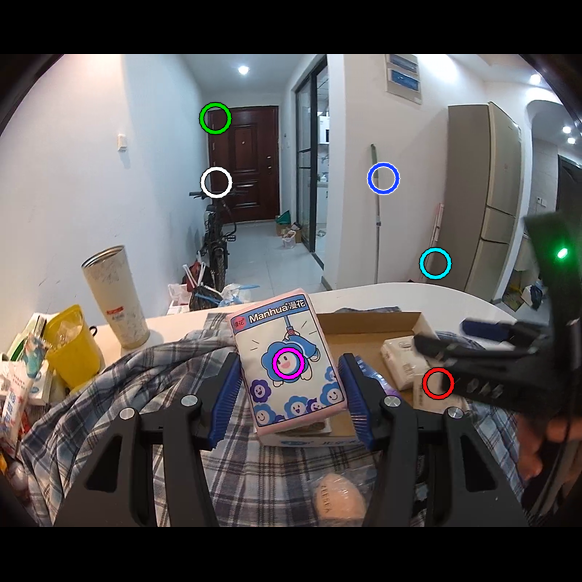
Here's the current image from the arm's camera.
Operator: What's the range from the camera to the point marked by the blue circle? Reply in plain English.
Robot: From the look of it, the point marked by the blue circle is 1.26 m from the camera.
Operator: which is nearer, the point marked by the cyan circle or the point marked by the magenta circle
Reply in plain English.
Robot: Between the point marked by the cyan circle and the point marked by the magenta circle, the one that comes first in depth is the point marked by the magenta circle.
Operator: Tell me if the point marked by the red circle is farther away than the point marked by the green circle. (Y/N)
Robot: N
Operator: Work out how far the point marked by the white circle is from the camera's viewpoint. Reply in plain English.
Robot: From the lens, the point marked by the white circle is about 3.32 m away.
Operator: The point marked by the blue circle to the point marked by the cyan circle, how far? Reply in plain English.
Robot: The point marked by the cyan circle lies at a distance from the point marked by the blue circle of about 0.90 m.
